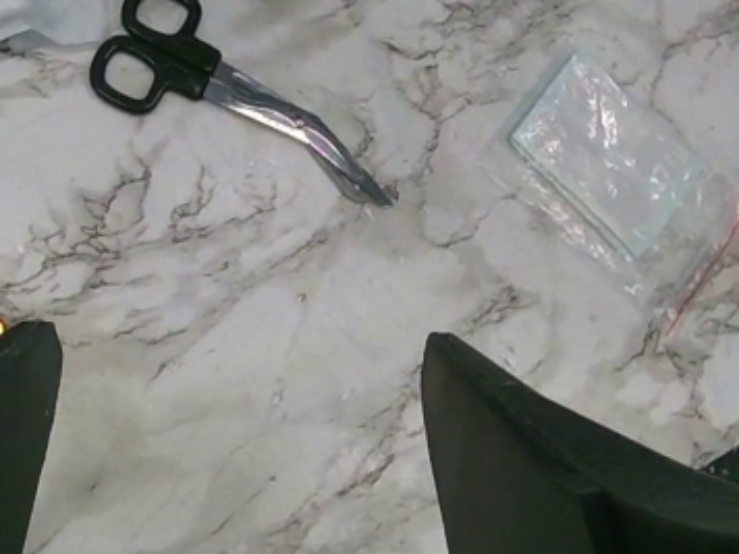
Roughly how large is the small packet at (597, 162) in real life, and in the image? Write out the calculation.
Physical size: about 13.0 cm
Endpoints: (525, 98), (712, 266)
Apparent size = sqrt((712 - 525)^2 + (266 - 98)^2) = 251 px
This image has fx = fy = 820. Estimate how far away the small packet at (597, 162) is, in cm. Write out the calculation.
Distance from the camera = focal length * physical size / apparent size = 820 * 13.0 / 251 = 42.5 cm
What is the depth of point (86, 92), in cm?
34.1
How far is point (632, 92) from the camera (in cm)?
41.4
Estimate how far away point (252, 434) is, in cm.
33.8
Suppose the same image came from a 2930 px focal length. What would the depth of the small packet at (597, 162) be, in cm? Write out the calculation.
Distance from the camera = focal length * physical size / apparent size = 2930 * 13.0 / 251 = 151.8 cm
